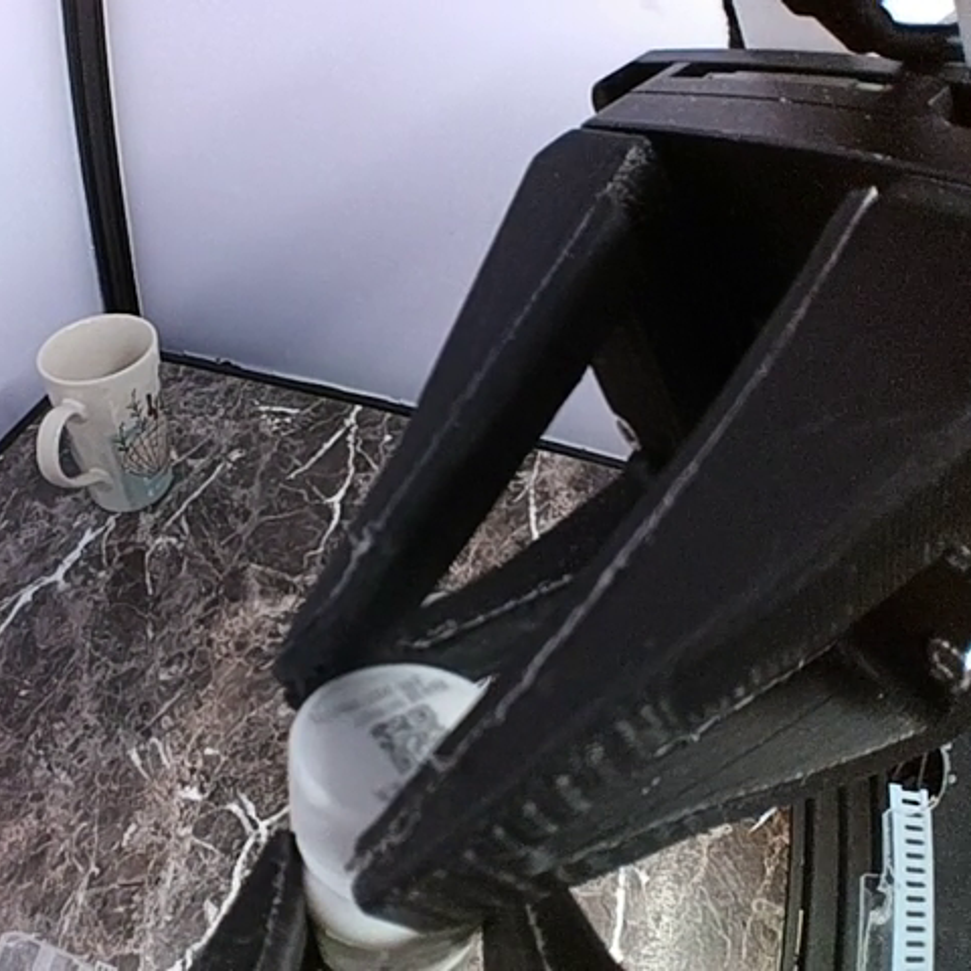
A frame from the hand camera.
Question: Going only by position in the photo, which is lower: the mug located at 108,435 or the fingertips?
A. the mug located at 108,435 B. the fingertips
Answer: B

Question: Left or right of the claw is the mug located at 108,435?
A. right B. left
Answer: B

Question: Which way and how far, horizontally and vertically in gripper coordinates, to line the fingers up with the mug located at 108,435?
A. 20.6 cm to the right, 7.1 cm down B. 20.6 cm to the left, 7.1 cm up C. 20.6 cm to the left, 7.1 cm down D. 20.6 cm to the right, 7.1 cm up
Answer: C

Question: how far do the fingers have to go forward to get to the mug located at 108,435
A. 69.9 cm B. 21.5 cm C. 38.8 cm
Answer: C

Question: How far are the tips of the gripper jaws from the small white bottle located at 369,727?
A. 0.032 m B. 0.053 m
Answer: A

